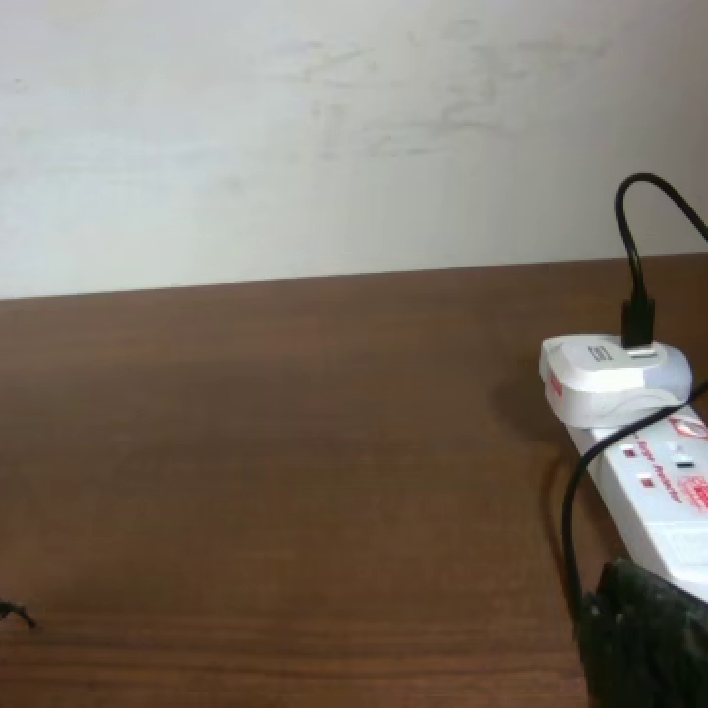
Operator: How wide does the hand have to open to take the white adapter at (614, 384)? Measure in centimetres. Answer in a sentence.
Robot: Edge to edge, the white adapter at (614, 384) spans 5 centimeters.
